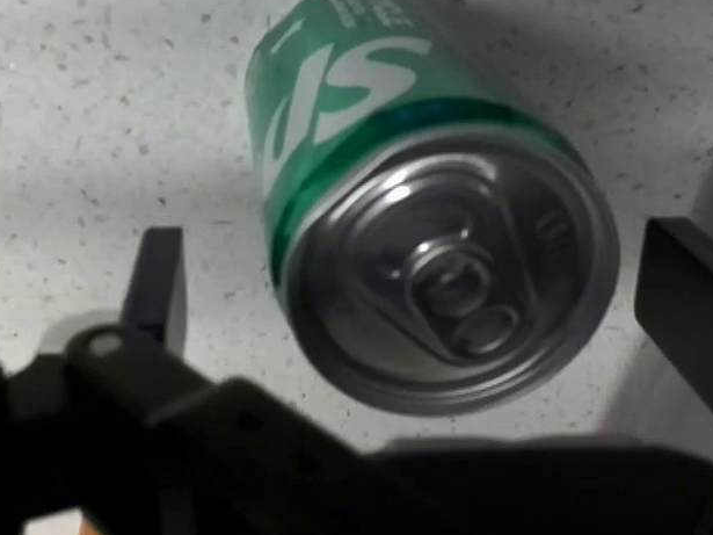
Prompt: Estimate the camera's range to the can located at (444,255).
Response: 13.1 cm.

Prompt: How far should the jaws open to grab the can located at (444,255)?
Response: 5.1 cm.

